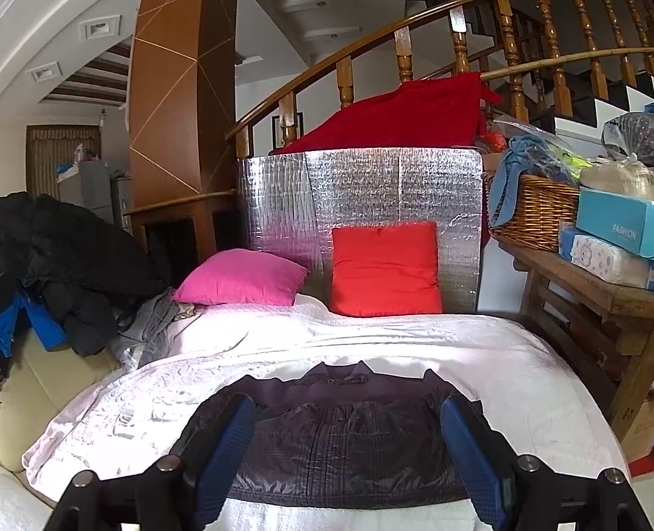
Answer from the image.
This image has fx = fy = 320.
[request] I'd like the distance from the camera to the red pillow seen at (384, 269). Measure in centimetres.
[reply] Depth: 120.1 centimetres.
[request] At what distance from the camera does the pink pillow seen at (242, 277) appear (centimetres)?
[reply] Close to 98.3 centimetres.
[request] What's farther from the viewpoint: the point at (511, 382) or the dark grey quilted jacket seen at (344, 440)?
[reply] The more distant is the point at (511, 382).
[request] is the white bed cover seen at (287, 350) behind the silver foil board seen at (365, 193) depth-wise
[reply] no
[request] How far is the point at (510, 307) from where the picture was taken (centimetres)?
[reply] 130.5 centimetres, roughly.
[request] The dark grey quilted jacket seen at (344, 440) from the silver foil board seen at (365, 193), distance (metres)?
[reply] Somewhere around 1.045 metres.
